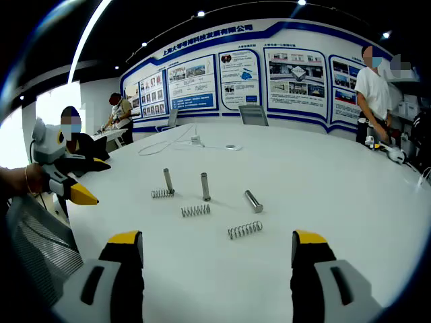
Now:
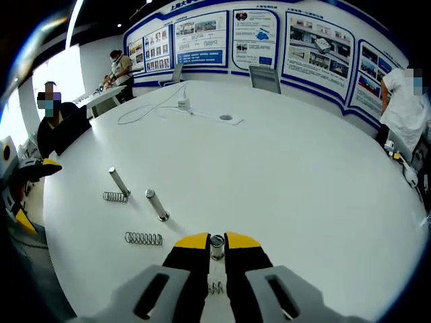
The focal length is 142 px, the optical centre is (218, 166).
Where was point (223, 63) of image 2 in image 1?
[214, 106]
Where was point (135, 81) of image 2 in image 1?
[134, 125]
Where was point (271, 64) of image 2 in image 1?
[257, 101]
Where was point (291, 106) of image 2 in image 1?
[279, 133]
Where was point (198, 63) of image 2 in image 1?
[191, 108]
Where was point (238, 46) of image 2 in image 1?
[226, 88]
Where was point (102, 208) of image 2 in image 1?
[151, 202]
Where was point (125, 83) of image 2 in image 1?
[126, 127]
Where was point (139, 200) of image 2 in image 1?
[184, 194]
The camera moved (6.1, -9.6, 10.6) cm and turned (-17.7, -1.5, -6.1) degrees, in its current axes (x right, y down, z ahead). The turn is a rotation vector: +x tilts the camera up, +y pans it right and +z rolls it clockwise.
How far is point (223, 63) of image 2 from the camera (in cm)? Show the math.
Same point in image 1: (214, 106)
Lens distortion: too large to triangulate
Depth ≈ 182.1 cm
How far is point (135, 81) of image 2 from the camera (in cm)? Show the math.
Same point in image 1: (134, 125)
Lens distortion: too large to triangulate
Depth ≈ 315.3 cm
